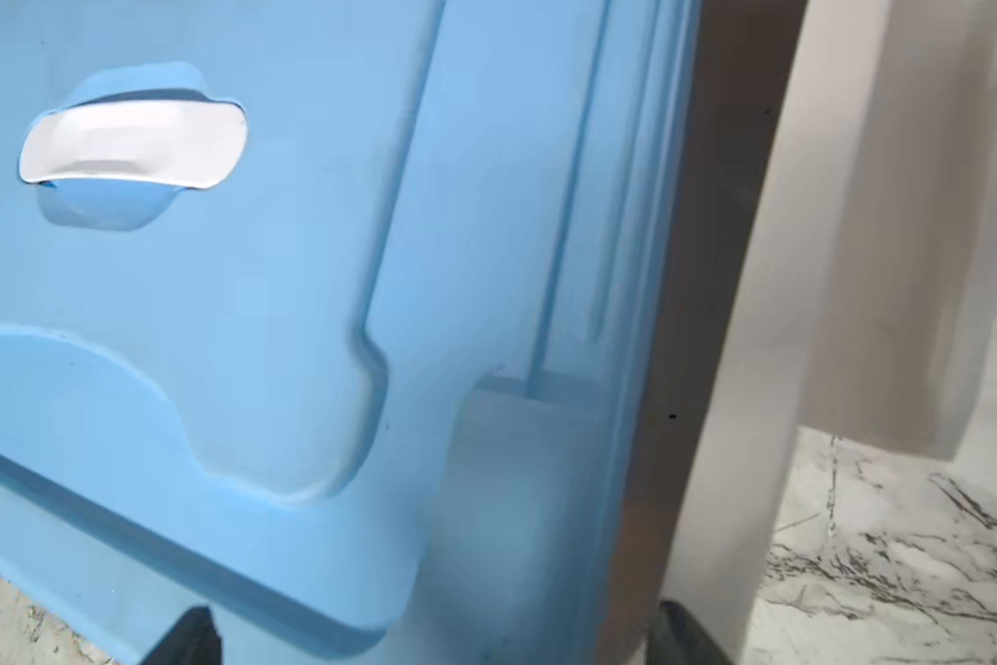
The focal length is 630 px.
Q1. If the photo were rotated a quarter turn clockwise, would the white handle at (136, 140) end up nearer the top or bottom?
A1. top

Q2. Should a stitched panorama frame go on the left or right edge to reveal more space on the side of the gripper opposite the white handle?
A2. right

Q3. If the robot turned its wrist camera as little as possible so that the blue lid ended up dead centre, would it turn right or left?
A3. left

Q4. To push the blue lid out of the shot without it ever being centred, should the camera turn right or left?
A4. right

